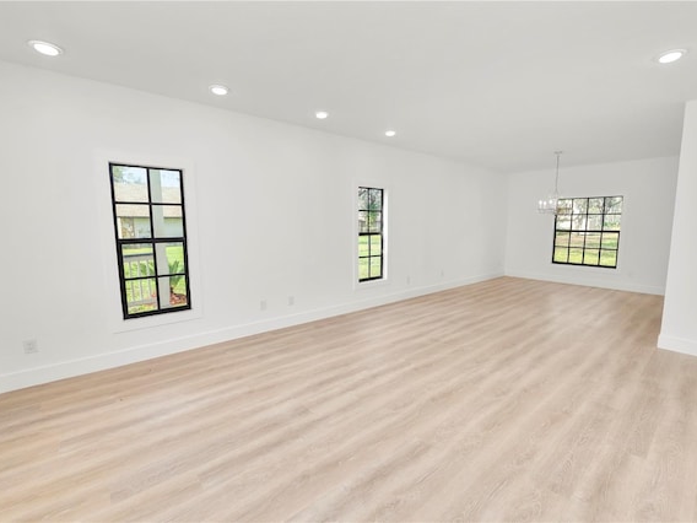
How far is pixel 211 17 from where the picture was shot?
2100 mm

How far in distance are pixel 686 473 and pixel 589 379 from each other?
113 cm

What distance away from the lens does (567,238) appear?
7473 mm

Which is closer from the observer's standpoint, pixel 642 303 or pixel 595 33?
pixel 595 33

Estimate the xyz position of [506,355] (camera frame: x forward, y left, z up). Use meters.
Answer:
(3.44, -1.68, -1.00)

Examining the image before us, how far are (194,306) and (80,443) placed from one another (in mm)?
1679

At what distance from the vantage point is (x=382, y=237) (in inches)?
222

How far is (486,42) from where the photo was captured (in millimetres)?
2238

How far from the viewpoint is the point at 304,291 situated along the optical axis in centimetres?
466

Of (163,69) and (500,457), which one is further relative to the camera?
(163,69)

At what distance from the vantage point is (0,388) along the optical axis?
2.87m

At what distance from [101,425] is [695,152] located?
5.74m

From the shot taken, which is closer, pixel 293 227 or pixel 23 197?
pixel 23 197

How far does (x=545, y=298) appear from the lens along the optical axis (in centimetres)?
594

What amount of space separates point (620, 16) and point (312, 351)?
3.62 m

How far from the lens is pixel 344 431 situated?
2253 mm

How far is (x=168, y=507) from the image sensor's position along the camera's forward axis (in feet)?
5.55

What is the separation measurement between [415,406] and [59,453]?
231 cm

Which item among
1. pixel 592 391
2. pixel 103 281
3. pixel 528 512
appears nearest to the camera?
pixel 528 512

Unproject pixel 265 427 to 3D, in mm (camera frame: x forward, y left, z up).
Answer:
(2325, 564, -1147)

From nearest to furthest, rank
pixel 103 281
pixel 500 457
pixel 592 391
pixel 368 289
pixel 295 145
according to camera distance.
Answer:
1. pixel 500 457
2. pixel 592 391
3. pixel 103 281
4. pixel 295 145
5. pixel 368 289

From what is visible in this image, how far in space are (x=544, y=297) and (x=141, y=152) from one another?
257 inches

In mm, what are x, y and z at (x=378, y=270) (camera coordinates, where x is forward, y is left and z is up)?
(5706, -535, -159)
